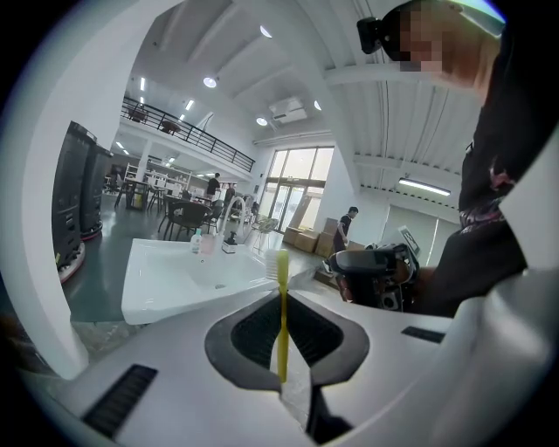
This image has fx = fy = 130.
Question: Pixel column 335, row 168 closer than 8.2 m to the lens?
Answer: Yes

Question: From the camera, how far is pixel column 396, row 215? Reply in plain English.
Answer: Looks like 3.42 m.

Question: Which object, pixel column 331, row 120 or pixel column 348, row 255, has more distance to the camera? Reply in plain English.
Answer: Farther: pixel column 331, row 120

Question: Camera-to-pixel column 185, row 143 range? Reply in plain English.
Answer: 3.99 m.

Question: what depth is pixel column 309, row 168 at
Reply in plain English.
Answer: I'd say 5.20 m.

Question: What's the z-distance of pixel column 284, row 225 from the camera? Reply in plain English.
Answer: 5.57 m from the camera.

